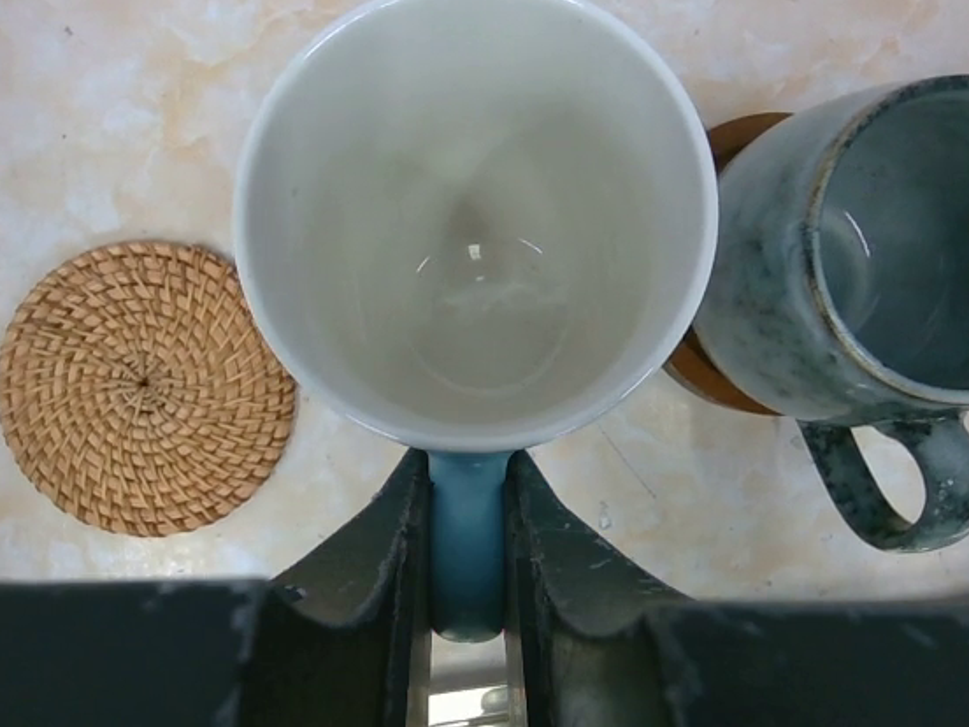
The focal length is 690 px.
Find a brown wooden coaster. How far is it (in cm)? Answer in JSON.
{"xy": [690, 366], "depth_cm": 24.5}
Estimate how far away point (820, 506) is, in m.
0.258
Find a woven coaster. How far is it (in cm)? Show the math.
Location: (144, 397)
Edge pixels: (70, 262), (208, 521)
Span in pixels = sqrt((208 - 70)**2 + (521 - 262)**2) = 293 px
Physical span ~ 10.6 cm
Distance from the camera = focal length * physical span / span in pixels = 690 * 10.6 / 293 = 25.0 cm
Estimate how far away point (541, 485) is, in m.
0.118
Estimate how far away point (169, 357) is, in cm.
24.6
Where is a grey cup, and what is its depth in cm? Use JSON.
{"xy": [862, 306], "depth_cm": 23.7}
